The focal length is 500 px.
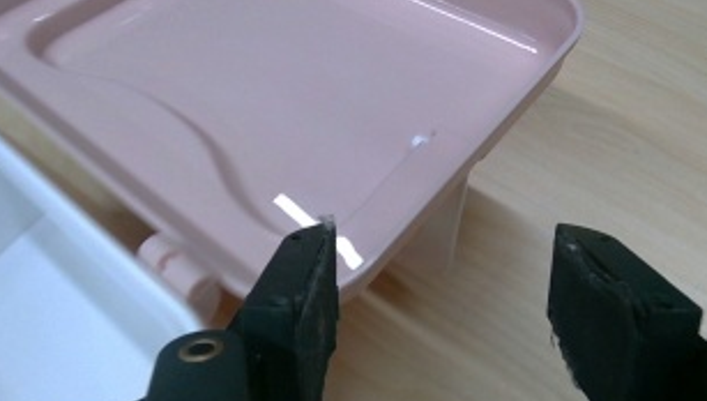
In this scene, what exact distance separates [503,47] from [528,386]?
0.469 feet

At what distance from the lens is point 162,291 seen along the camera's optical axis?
12.3 cm

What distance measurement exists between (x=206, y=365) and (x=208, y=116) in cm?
14.5

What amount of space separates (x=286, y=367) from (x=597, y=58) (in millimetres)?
286

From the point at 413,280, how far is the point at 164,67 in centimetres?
14.4

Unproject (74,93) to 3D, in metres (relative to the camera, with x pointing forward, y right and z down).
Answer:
(0.200, -0.104, -0.040)

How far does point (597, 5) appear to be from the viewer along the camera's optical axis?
30.8cm

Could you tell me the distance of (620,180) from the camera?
0.246 metres

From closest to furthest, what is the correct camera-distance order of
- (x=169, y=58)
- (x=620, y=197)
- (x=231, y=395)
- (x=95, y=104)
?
(x=231, y=395) < (x=95, y=104) < (x=169, y=58) < (x=620, y=197)

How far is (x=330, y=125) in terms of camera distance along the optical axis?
187 mm

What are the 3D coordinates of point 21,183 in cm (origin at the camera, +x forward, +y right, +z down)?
(15.0, -9.3, -0.5)

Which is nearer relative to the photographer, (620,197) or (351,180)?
(351,180)

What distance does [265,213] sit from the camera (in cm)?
17.1

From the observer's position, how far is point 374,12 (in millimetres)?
218

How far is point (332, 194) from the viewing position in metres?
0.170

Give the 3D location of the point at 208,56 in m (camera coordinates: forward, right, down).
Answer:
(0.216, -0.059, -0.059)

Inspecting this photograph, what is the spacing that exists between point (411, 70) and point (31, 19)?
0.523 ft

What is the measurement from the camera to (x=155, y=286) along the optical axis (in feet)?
0.404

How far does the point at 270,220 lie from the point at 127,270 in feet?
0.168

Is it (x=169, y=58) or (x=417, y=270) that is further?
(x=417, y=270)

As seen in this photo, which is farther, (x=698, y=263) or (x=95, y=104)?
(x=698, y=263)

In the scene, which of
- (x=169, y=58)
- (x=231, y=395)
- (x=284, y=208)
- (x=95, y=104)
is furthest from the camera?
(x=169, y=58)

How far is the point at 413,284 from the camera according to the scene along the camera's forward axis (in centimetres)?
24.3
